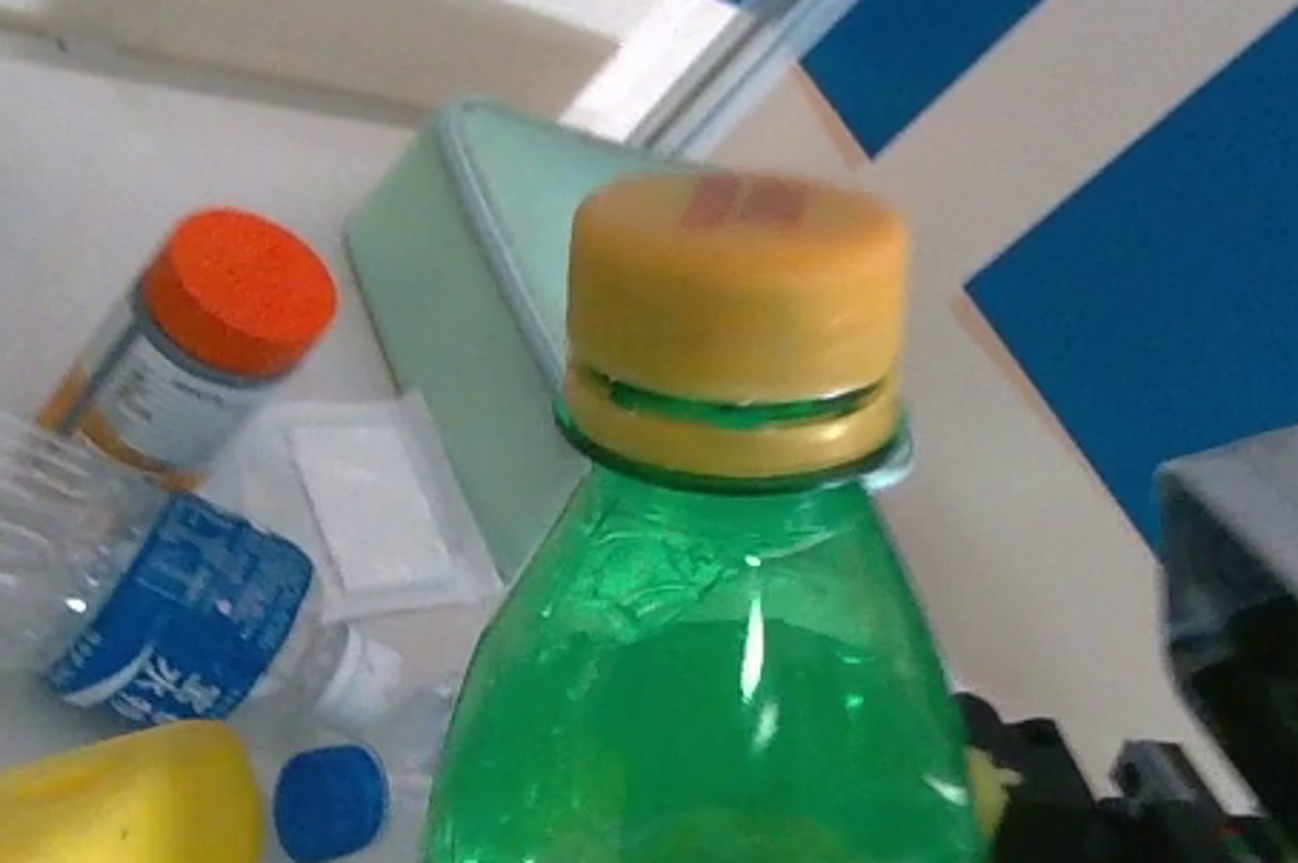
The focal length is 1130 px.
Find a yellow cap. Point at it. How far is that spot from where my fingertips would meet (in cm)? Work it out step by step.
Where the fingertips would meet: pixel (815, 776), depth: about 9.4 cm
Yellow cap: pixel (739, 281), depth: about 8.6 cm
Ahead = object depth - fingertip depth = 8.6 - 9.4 = -0.8 cm
Right of the fingertips: about -0.6 cm
Down from the fingertips: about -4.1 cm
Straight-line distance = sqrt(ahead^2 + right^2 + down^2) = sqrt((-0.8)^2 + (-0.6)^2 + (-4.1)^2) = 4.2 cm
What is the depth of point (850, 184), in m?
0.80
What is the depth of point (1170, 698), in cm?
69.0
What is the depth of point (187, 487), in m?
0.37
